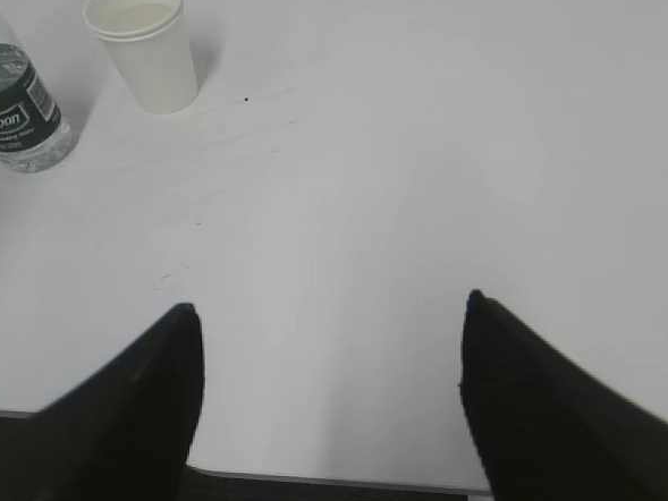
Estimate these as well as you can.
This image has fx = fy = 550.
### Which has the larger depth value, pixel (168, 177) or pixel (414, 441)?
pixel (168, 177)

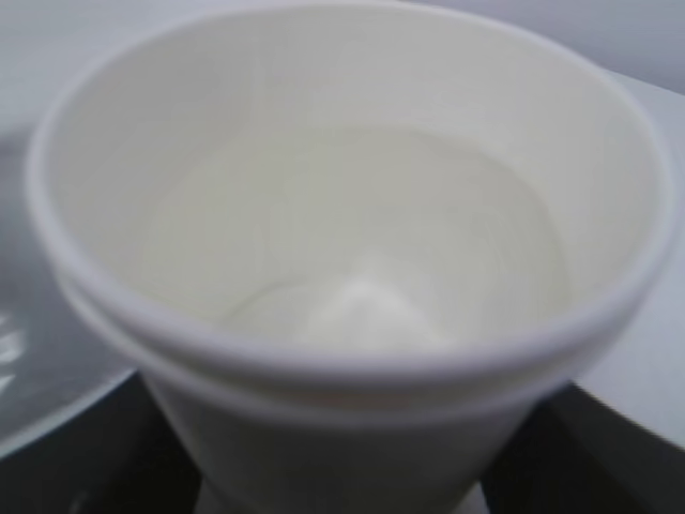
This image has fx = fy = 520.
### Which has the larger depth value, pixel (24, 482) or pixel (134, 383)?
pixel (134, 383)

